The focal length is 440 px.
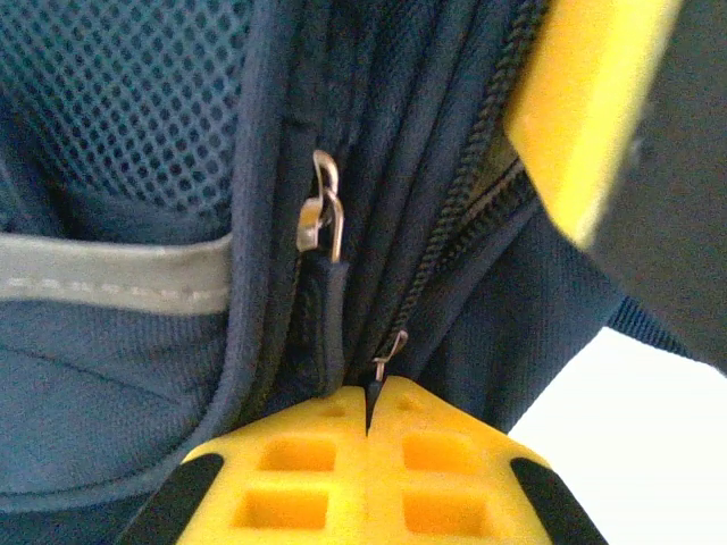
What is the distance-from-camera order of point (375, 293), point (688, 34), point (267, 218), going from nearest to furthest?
1. point (688, 34)
2. point (267, 218)
3. point (375, 293)

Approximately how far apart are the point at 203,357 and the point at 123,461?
26 mm

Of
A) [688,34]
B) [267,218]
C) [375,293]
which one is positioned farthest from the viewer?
[375,293]

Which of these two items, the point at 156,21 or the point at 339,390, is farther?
the point at 339,390

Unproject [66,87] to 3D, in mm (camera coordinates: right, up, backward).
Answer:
(-36, 22, -53)

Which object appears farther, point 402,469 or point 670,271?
point 402,469

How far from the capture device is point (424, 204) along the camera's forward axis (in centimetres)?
7.3

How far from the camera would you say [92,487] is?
0.251ft

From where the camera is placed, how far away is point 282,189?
0.059m

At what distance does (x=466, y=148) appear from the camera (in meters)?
0.068

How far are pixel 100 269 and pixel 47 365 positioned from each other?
26mm

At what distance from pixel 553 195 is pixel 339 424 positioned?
0.051m

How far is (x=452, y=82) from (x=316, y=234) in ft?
0.098

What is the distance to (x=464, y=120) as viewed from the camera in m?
0.066

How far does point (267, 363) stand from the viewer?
72mm

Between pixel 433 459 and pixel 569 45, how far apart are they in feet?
0.197

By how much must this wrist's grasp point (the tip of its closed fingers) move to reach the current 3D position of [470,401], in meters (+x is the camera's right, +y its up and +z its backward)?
(0.025, -0.001, -0.009)

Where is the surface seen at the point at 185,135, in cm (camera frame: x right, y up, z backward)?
(-2.1, 1.6, -5.2)

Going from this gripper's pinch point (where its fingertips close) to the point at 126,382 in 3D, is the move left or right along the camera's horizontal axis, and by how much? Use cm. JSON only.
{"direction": "left", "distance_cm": 3.8}

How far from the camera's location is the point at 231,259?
0.059 meters

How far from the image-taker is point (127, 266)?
56mm

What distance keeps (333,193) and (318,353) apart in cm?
2.8

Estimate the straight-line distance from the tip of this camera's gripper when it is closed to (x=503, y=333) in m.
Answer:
0.035

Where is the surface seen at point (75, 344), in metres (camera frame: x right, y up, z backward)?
(-0.041, -0.011, -0.063)

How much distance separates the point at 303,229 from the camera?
64 mm
